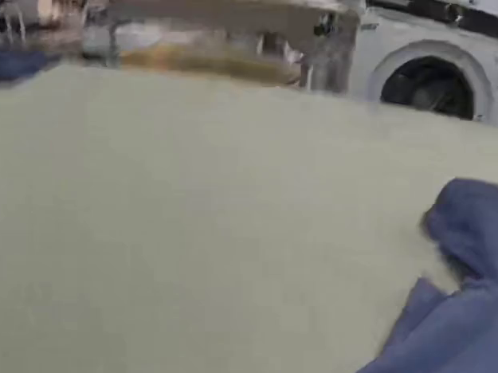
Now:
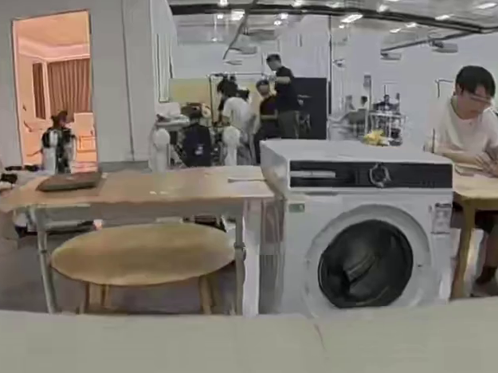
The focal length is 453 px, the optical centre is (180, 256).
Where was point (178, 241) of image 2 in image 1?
[244, 63]
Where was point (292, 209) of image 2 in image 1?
[364, 27]
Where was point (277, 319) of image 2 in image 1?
[337, 100]
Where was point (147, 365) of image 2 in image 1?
[214, 99]
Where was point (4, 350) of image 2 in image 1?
[74, 81]
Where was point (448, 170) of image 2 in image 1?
out of view
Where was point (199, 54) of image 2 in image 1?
out of view
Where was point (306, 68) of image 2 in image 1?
out of view
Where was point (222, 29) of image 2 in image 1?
out of view
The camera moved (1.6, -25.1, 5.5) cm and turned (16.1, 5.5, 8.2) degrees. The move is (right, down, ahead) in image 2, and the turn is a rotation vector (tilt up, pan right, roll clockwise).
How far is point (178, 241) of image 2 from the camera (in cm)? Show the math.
Match in image 1: (244, 63)
Lens distortion: too large to triangulate
Estimated depth ≈ 193.9 cm
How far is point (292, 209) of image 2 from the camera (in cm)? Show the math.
Match in image 1: (364, 27)
Lens distortion: too large to triangulate
Estimated depth ≈ 136.2 cm
